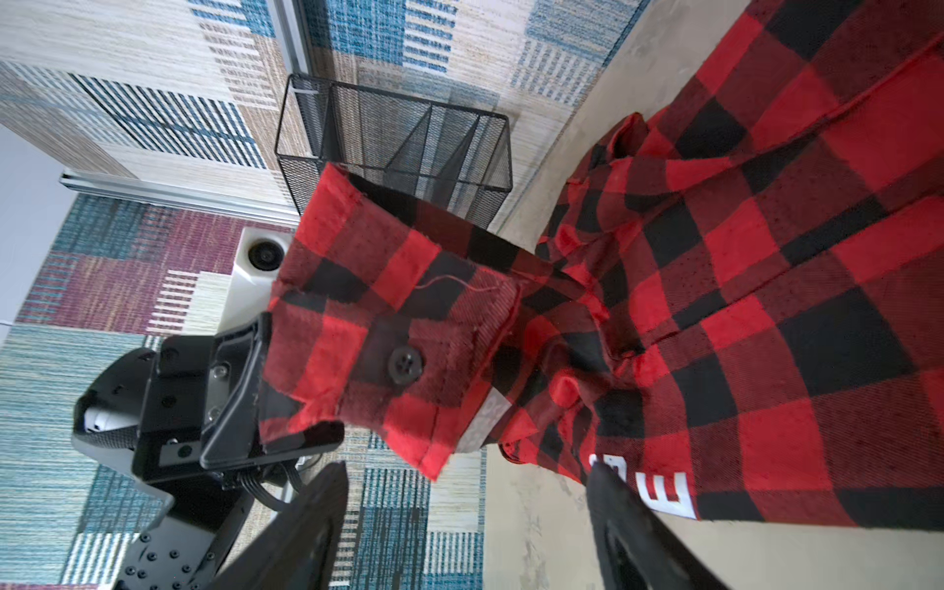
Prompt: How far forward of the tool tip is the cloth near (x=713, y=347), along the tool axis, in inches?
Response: 4 in or so.

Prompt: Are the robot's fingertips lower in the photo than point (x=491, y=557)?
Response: No.

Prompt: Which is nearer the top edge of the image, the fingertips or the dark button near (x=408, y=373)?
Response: The dark button near (x=408, y=373) is nearer the top of the image than the fingertips.

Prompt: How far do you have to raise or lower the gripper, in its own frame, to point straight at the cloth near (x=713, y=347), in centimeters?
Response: Go 4 cm down.

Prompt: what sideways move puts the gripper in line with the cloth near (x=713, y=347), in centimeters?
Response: Maybe 16 cm right.

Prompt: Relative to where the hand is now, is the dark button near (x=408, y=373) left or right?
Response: left

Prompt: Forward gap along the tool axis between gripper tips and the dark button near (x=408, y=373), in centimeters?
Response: Approximately 4 cm.

